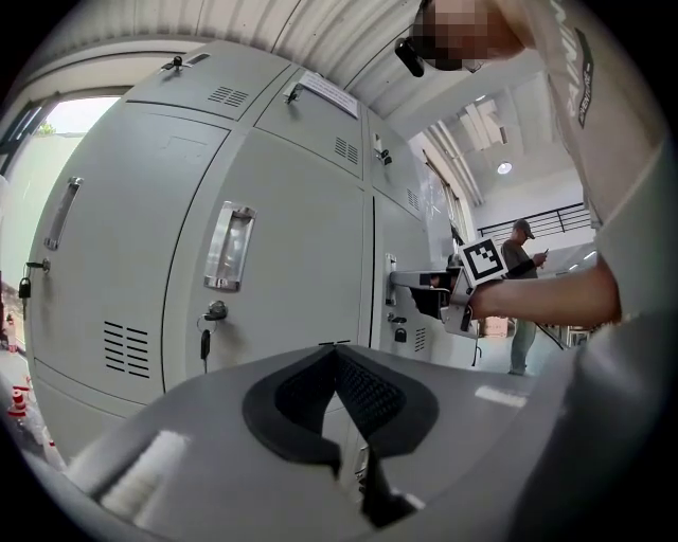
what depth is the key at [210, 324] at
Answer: Somewhere near 15.1 cm.
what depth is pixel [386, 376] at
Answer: Somewhere near 6.2 cm.
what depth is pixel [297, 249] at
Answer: Somewhere near 23.2 cm.
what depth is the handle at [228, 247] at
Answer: Somewhere near 17.1 cm.
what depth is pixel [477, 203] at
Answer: Somewhere near 521.9 cm.
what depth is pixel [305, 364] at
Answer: Somewhere near 7.4 cm.
